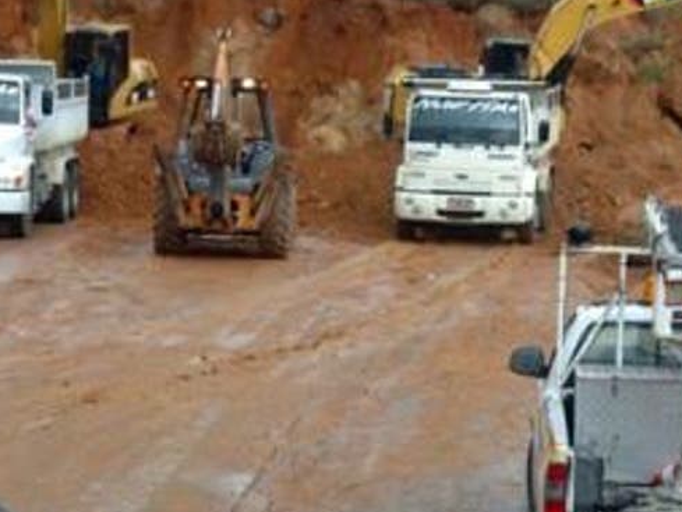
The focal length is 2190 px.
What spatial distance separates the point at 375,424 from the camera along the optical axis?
18.4 m

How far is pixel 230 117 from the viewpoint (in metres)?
31.3

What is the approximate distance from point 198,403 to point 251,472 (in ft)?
10.3

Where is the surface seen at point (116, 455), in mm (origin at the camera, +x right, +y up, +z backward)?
(-1690, -1501, -16417)

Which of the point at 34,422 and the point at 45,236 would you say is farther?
the point at 45,236

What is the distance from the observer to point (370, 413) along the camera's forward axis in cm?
1896

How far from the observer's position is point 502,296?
2782 centimetres

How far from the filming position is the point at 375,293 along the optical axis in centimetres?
2809

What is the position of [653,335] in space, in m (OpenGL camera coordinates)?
(1.83, -0.47, -12.79)

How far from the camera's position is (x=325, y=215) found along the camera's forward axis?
38275mm

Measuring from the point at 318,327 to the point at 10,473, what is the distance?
9.44 metres

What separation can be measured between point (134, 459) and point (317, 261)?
1553 centimetres

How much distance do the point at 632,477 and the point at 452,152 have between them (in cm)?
2180

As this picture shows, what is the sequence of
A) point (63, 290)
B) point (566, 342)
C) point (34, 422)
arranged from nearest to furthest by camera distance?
point (566, 342) < point (34, 422) < point (63, 290)

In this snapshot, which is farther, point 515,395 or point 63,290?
point 63,290

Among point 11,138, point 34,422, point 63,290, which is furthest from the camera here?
point 11,138

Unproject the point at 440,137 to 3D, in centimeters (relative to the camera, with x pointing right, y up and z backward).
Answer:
(155, 186, -3434)

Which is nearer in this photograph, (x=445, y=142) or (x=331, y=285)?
(x=331, y=285)

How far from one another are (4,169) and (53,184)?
2806mm

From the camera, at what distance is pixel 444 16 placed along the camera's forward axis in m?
47.8

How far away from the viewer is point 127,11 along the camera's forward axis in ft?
156

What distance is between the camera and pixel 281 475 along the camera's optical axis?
16.0m

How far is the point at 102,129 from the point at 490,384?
69.8ft
